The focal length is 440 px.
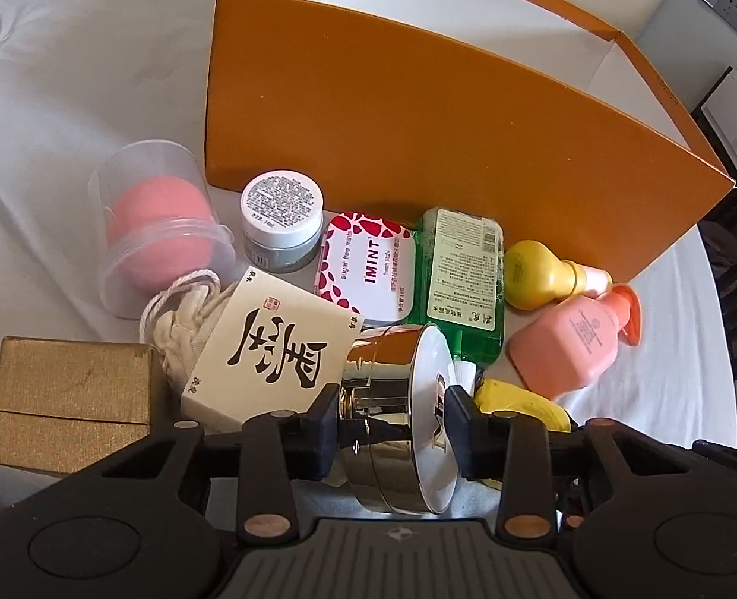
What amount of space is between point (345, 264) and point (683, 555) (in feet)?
0.614

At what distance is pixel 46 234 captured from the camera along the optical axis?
194 mm

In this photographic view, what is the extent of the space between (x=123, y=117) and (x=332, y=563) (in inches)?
11.64

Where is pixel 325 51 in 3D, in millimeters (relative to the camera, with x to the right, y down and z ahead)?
(-19, -102, 164)

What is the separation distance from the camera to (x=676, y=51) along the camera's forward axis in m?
0.705

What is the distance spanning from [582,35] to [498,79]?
0.245 meters

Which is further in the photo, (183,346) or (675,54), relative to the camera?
(675,54)

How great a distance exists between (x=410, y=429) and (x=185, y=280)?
4.57 inches

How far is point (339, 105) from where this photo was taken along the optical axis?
0.613 feet

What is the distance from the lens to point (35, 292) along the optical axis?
178 mm

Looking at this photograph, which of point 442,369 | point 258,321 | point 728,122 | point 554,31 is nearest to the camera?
point 442,369

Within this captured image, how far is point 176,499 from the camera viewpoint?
0.211 ft

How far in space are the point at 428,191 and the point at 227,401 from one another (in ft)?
0.471

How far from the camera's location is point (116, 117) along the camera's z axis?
246 mm

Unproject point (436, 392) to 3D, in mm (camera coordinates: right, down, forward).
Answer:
(21, 29, 138)

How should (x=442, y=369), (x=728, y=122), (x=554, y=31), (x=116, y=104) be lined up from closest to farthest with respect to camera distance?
1. (x=442, y=369)
2. (x=116, y=104)
3. (x=554, y=31)
4. (x=728, y=122)

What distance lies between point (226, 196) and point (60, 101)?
16.8 cm

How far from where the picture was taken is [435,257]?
21.9 centimetres

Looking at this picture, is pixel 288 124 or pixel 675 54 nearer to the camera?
pixel 288 124

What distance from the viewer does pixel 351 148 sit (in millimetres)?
208

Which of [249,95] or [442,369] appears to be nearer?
[442,369]

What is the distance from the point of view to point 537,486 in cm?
6.9

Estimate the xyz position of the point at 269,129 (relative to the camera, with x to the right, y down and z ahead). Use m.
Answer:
(-0.048, -0.081, 0.200)
